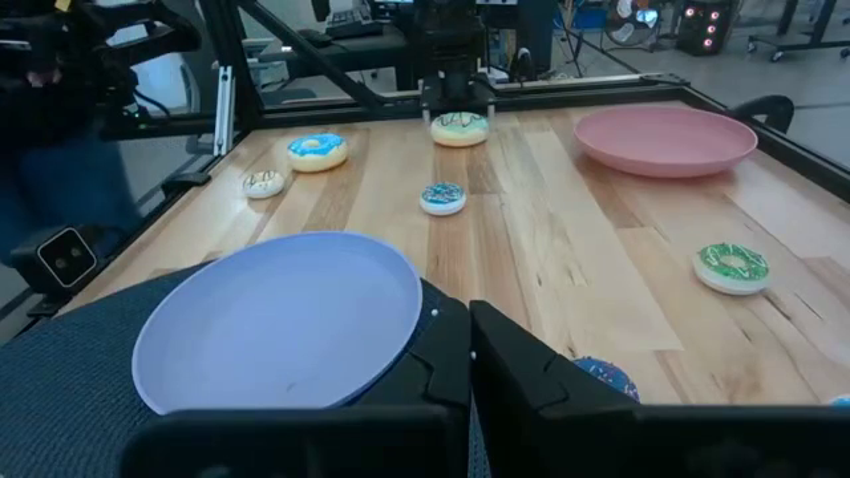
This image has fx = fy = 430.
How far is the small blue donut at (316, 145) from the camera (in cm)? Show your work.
Physical size ≈ 7.5 cm
Edges: (288, 146), (342, 143)
Size in pixels = √((342 − 288)² + (146 − 143)²) = 54 px
Distance = focal length × physical size ÷ size in pixels = 430 × 7.5 ÷ 54 = 59.7 cm
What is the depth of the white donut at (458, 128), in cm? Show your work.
Physical size ≈ 8.1 cm
Edges: (430, 129), (488, 129)
Size in pixels = 488 − 430 = 58 px
Distance = focal length × physical size ÷ size in pixels = 430 × 8.1 ÷ 58 = 60.1 cm
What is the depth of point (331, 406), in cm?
23.8
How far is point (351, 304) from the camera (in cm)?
33.0
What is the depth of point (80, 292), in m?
0.385
